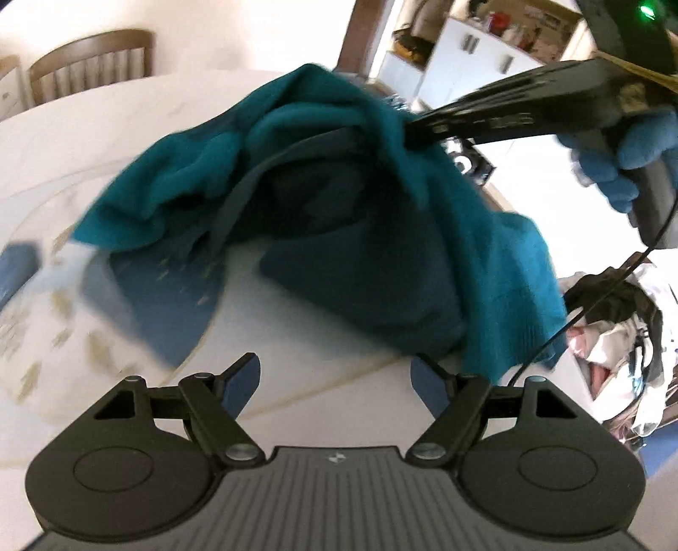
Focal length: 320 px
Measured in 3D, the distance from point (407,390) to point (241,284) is 5.3 inches.
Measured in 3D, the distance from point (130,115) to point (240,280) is 12.2 inches.
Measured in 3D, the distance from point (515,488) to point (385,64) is 125.1 inches.
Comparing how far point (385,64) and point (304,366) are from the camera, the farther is point (385,64).
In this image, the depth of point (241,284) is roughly 8.4 inches.
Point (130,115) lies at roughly 11.9 inches from the camera.
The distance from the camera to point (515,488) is 1.7 inches.
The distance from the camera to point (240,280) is 8.5 inches.
